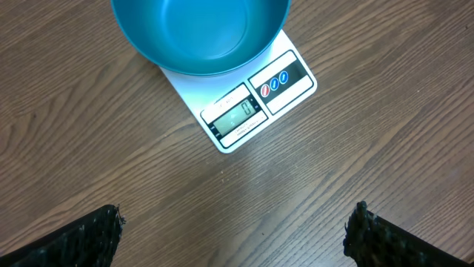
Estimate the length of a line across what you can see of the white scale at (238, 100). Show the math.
Real span ≈ 15.1 cm
Opposite edges: (193, 113), (291, 43)
Span in the image = √((291 − 193)² + (113 − 43)²) = 120 px
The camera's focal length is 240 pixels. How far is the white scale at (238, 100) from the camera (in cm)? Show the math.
Depth = focal length × real span / span in the image = 240 × 15.1 / 120 = 30.2 cm
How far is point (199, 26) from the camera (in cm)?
29.0
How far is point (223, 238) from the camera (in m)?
0.312
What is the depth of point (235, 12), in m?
0.294
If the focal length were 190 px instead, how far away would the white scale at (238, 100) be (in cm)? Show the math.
Depth = focal length × real span / span in the image = 190 × 15.1 / 120 = 23.9 cm
